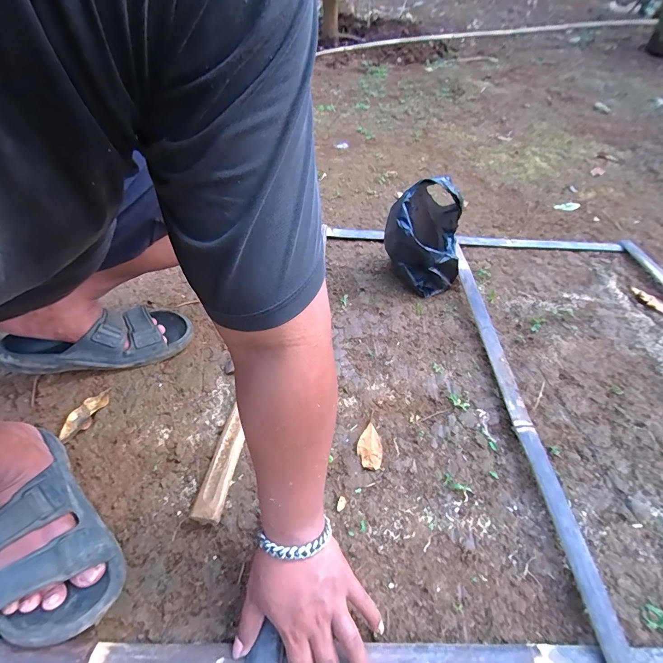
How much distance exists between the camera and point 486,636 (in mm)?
384

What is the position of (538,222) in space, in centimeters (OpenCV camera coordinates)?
(59.3, -31.1, 101.0)

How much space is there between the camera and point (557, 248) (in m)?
0.92

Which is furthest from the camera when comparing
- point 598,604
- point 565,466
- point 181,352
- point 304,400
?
point 181,352

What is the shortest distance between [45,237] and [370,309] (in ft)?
1.93

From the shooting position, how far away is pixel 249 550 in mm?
432

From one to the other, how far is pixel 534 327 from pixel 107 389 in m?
0.81

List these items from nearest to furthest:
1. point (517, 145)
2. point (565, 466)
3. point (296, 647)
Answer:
point (296, 647) → point (565, 466) → point (517, 145)

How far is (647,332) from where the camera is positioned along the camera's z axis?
704 millimetres

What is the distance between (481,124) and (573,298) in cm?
121.9

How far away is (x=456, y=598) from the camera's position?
40.9 centimetres

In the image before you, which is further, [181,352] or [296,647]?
[181,352]

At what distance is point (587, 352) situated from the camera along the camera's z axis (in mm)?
671

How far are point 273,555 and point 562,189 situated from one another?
134.0cm

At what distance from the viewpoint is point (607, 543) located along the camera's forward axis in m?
0.44

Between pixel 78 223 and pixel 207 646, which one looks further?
pixel 207 646

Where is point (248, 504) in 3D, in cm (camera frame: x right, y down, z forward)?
(-11.1, 23.0, 47.0)

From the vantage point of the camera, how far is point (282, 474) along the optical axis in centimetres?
30.5

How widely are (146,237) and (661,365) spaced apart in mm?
892

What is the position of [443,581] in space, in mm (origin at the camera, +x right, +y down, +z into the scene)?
(133, 298, 420)

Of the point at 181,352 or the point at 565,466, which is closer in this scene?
the point at 565,466

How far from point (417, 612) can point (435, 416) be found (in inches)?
10.11

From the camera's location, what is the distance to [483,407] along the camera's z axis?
576 millimetres
